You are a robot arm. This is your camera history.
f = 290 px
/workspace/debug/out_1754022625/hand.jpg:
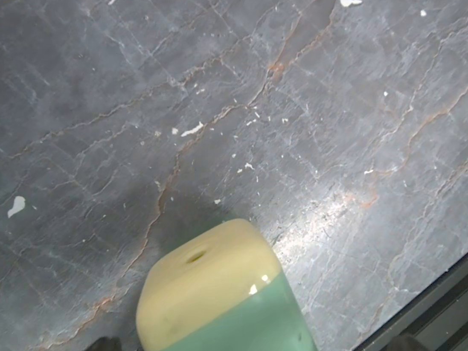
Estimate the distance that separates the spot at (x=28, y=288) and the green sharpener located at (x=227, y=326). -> 12.6 centimeters
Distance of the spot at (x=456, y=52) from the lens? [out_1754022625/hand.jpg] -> 19.4 centimeters
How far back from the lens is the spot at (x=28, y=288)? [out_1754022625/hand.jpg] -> 15.8 centimeters
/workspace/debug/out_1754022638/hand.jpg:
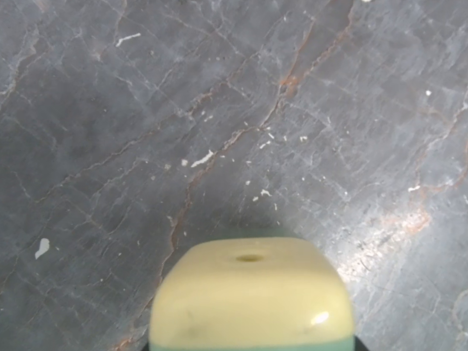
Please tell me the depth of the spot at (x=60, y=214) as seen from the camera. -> 16.3 centimeters
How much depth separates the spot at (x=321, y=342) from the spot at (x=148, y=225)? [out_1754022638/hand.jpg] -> 9.1 centimeters
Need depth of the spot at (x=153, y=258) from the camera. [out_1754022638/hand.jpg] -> 15.9 centimeters
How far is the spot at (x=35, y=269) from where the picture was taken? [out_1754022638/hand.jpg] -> 16.3 centimeters
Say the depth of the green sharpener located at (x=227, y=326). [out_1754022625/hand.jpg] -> 9.4 centimeters
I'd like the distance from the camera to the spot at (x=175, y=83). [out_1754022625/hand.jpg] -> 16.7 centimeters
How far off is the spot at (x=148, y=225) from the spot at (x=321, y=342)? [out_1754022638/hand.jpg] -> 11.4 centimeters
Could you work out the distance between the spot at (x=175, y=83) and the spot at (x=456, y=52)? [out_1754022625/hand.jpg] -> 19.5 centimeters
